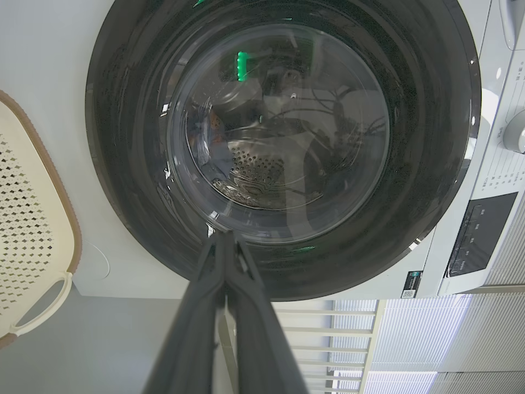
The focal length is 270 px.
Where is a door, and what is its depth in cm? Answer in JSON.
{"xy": [129, 180], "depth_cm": 36.0}
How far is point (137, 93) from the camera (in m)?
0.309
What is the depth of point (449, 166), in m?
0.288
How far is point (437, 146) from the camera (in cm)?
28.8
